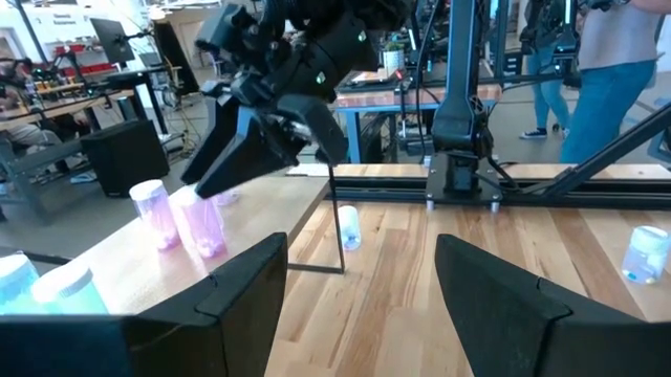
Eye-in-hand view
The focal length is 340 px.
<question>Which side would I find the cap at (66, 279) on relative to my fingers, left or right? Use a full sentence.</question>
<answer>From the hand's current position, the cap at (66, 279) is to the left.</answer>
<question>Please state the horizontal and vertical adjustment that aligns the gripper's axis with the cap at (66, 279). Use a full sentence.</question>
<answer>The gripper should go 16.1 centimetres to the left and 5.4 centimetres down.</answer>
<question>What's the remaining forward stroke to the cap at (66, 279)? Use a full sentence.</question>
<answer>Along where the gripper points, the separation between its tips and the cap at (66, 279) is 6.1 centimetres.</answer>
